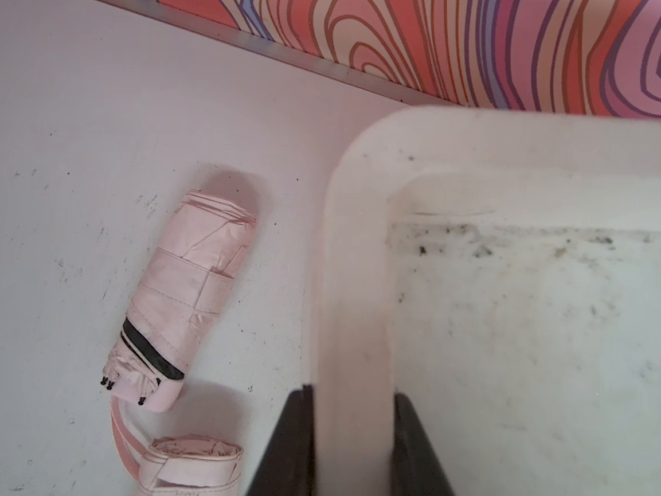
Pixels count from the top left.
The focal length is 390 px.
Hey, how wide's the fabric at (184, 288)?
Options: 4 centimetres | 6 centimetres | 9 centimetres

6 centimetres

